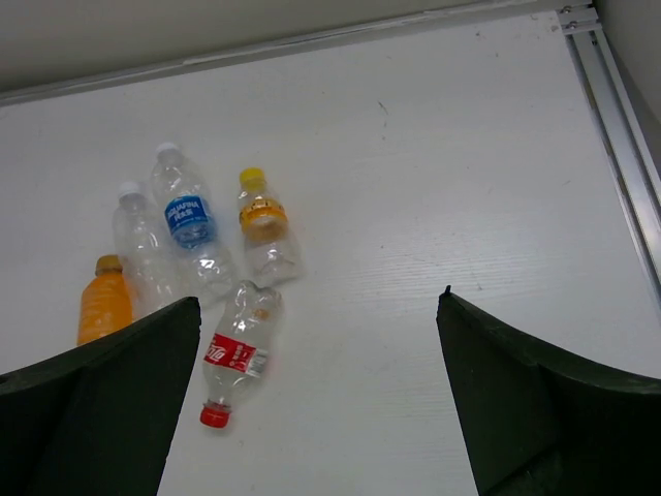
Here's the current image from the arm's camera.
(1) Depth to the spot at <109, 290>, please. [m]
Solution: About 0.482 m.
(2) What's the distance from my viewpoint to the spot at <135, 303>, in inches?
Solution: Looks like 19.5 in.
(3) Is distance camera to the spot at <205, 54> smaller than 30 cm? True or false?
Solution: False
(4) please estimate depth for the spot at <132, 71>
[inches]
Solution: The spot at <132, 71> sits about 25.9 in away.
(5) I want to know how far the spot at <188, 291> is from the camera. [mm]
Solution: It's roughly 515 mm from the lens.
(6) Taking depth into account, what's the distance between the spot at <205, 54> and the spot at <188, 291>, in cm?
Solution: About 39.3 cm.
